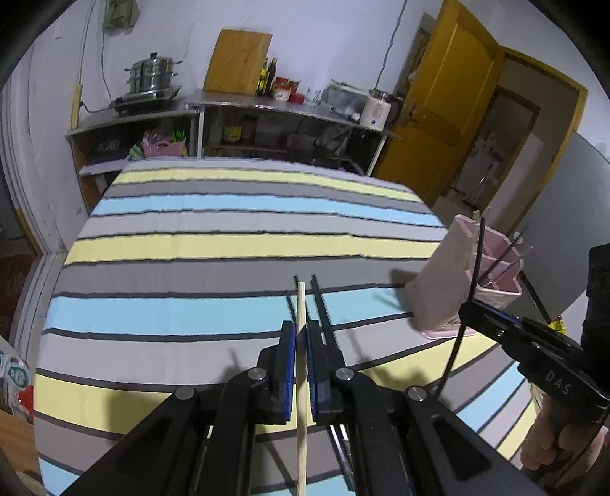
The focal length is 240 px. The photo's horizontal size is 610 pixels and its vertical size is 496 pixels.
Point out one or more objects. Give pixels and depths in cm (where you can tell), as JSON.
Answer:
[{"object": "yellow door", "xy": [453, 114], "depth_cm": 116.3}, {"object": "pale wooden chopstick", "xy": [301, 305]}, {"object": "striped tablecloth", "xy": [214, 248], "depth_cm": 29.2}]

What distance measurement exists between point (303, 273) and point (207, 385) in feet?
0.59

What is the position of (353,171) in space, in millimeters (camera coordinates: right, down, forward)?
(350, -655, 1496)

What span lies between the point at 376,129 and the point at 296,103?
1.627 ft

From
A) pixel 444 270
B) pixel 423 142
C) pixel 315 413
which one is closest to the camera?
pixel 315 413

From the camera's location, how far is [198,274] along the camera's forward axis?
0.26 metres

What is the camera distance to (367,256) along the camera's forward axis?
35.7 centimetres

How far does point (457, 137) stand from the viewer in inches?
52.64

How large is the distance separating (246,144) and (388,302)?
4.492 feet

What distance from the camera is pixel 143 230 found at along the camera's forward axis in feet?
0.91

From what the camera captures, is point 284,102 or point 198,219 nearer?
point 198,219

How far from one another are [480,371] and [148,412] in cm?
42.7

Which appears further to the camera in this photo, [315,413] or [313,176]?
[313,176]

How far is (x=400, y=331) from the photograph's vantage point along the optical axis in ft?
0.91

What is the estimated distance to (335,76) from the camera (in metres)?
1.17

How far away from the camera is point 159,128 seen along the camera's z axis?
0.84 meters

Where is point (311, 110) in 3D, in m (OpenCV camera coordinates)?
(0.050, -0.849, 1.070)

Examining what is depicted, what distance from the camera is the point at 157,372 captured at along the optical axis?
0.573 ft
